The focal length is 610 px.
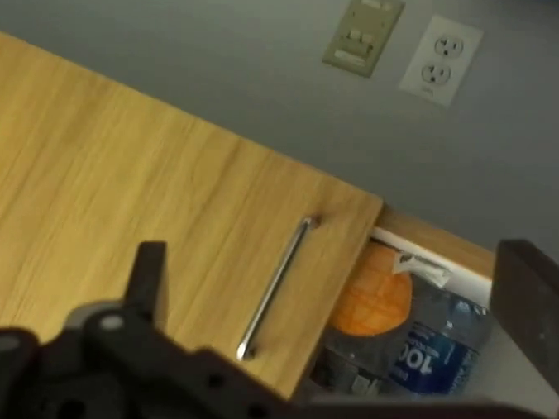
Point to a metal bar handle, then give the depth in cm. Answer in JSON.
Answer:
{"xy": [274, 290], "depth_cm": 42.2}

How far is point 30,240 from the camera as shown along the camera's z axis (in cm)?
47.6

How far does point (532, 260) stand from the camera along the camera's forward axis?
149 mm

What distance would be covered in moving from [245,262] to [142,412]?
0.339 metres

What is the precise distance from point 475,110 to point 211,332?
1.595ft

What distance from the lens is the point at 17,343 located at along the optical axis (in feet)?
0.342

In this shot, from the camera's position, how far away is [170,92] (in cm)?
87.1

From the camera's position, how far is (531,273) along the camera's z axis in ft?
0.483

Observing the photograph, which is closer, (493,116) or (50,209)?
(50,209)

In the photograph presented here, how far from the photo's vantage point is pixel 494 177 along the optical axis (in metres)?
0.749

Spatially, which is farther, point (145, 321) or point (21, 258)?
point (21, 258)

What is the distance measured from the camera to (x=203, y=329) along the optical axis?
1.426ft

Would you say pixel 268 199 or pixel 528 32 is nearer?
pixel 268 199

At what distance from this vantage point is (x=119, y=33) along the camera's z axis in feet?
2.994

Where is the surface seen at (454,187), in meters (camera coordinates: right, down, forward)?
(0.207, -0.028, 0.757)

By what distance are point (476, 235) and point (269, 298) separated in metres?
0.400

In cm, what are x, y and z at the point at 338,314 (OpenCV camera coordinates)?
(4.3, 7.8, 46.6)

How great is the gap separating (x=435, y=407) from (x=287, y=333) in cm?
32.6

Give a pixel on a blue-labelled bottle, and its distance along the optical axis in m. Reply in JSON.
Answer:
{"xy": [435, 357], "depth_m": 0.564}
